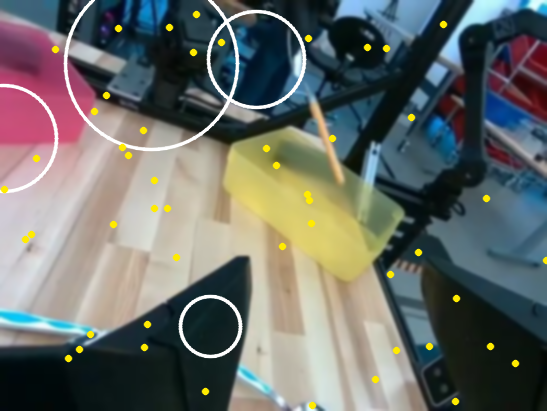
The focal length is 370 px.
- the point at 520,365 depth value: 0.061 metres
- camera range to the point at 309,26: 0.409 metres
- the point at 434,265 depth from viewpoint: 0.095 metres
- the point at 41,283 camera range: 0.330 metres
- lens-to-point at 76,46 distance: 0.692 metres
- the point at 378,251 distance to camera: 0.469 metres
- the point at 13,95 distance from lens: 0.406 metres
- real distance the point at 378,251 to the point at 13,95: 0.447 metres
